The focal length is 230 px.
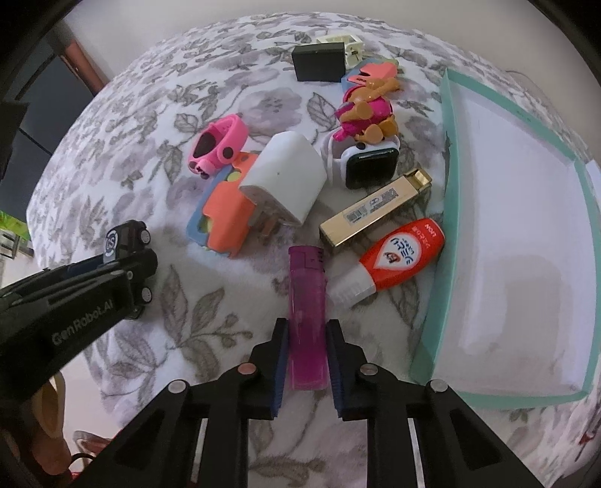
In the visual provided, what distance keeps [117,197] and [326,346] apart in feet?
0.806

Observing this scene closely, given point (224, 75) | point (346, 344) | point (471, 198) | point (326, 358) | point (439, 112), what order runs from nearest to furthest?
point (346, 344), point (326, 358), point (471, 198), point (439, 112), point (224, 75)

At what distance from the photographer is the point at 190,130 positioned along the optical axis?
0.183 meters

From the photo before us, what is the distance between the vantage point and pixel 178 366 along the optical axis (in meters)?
0.131

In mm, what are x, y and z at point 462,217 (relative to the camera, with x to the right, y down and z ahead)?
(112, -33, 134)

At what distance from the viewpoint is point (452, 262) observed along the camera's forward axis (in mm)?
106

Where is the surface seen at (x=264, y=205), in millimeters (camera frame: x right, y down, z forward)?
(-23, -34, 129)

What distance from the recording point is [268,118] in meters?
0.174

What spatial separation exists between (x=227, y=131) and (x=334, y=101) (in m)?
0.100

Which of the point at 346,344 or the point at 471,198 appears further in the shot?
the point at 471,198

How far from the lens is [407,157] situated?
0.152 meters

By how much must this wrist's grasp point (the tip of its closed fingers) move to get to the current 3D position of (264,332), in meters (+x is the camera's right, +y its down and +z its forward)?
(-0.025, 0.004, 0.004)

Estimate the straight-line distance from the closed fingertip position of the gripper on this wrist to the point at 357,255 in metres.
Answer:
0.053

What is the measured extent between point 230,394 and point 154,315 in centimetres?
11.8

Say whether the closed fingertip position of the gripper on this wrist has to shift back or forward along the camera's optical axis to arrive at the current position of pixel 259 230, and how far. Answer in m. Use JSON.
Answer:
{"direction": "forward", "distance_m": 0.020}

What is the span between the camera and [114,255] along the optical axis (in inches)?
4.40

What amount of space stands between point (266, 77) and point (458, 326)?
297 millimetres

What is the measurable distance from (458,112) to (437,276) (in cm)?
18.1

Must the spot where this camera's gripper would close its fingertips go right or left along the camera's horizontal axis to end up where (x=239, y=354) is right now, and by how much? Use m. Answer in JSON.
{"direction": "left", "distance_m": 0.041}

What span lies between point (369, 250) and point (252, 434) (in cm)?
13.7

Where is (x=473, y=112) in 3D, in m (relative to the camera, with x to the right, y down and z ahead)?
(0.181, -0.164, 0.157)

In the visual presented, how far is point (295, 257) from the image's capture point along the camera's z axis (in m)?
0.130

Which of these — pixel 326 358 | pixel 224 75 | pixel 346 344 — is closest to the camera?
pixel 346 344

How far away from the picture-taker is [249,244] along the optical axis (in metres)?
0.147

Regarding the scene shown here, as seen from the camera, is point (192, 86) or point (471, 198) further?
point (192, 86)

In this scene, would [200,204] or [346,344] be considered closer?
[346,344]

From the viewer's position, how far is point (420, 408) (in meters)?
0.060
